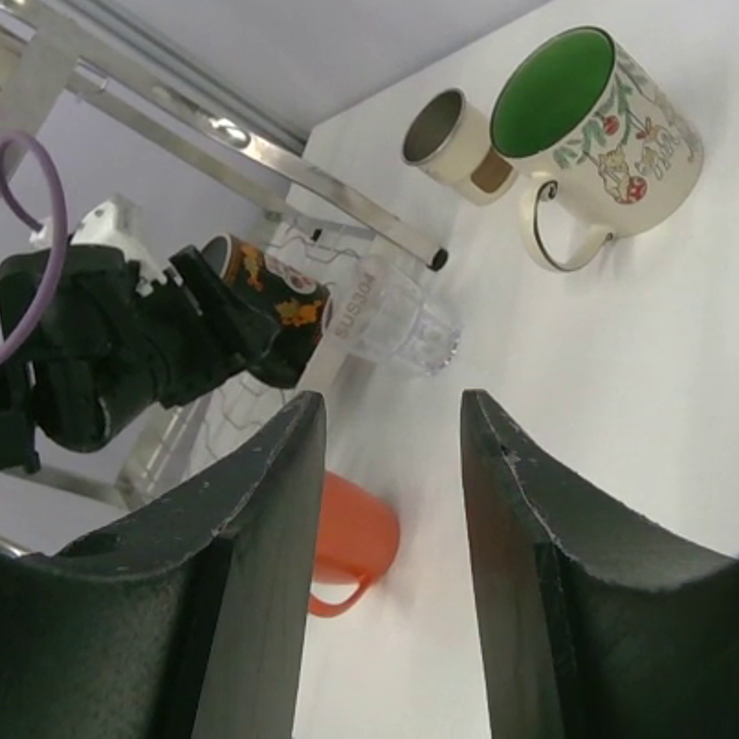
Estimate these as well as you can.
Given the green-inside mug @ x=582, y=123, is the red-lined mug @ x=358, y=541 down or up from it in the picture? down
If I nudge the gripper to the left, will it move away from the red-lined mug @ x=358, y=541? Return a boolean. false
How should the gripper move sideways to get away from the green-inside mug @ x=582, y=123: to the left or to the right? left
